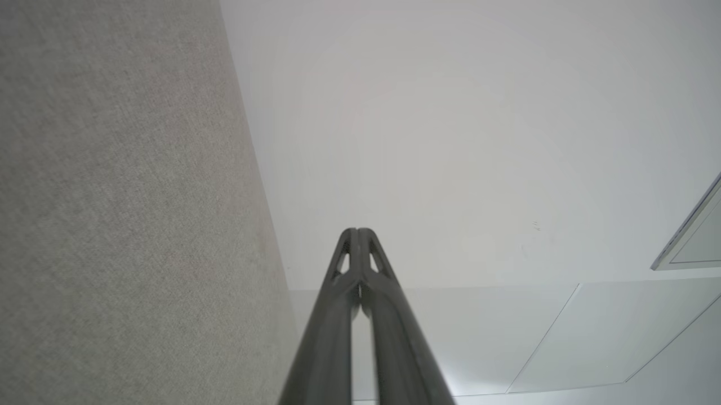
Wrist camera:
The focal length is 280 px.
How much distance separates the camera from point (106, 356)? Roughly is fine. 14 cm
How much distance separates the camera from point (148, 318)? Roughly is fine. 17 cm
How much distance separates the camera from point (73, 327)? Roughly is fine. 13 cm
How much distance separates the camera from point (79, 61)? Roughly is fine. 13 cm
